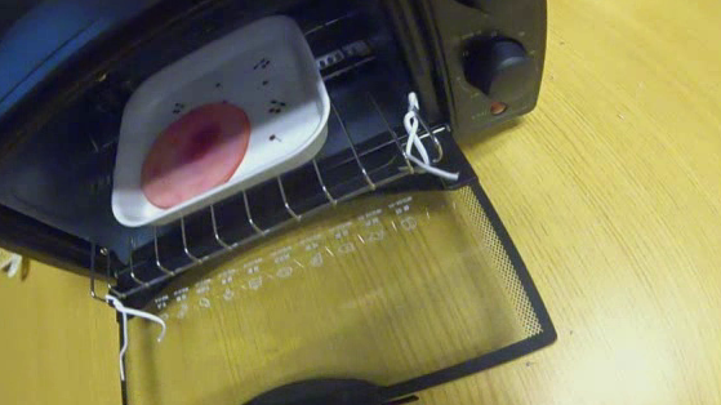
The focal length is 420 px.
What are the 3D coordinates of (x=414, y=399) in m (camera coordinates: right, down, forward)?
(0.036, 0.130, 0.221)

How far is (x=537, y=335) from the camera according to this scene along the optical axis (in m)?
0.219

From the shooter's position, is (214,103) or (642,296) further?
(214,103)

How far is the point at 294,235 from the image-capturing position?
0.293m

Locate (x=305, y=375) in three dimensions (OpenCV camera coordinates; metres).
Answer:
(-0.033, 0.125, 0.245)

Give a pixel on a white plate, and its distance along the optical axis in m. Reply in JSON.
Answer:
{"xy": [261, 76], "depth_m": 0.271}

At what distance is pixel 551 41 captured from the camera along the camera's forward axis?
0.316m

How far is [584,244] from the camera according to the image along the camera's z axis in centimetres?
23.5

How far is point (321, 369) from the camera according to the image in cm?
24.4

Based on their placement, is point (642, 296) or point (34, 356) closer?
point (642, 296)

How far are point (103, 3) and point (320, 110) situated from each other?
5.22 inches

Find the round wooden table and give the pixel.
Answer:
(685, 197)

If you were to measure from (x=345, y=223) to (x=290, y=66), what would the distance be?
0.127 m

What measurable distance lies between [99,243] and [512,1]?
0.306 m

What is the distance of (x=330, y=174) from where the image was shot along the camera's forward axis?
0.237 meters

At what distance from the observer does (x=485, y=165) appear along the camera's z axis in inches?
10.92

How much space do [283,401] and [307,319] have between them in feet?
0.214

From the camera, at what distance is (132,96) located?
0.311 meters

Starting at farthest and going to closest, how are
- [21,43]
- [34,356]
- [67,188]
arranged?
[34,356], [67,188], [21,43]
